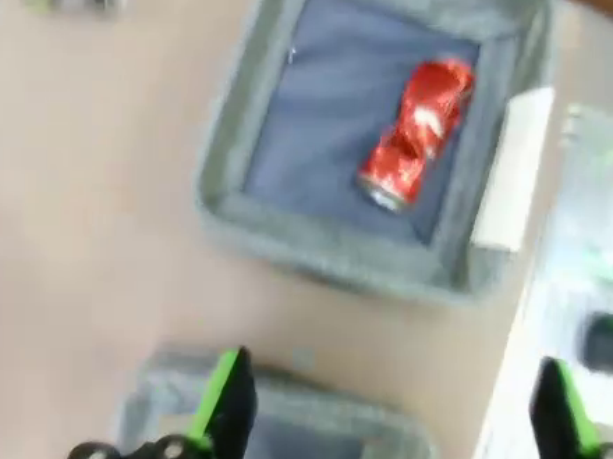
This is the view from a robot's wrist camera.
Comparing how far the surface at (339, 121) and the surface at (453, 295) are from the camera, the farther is the surface at (339, 121).
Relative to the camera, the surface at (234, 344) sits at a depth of 41cm.
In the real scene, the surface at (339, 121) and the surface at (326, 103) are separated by 2cm, point to point.
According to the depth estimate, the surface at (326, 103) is 42cm from the camera.
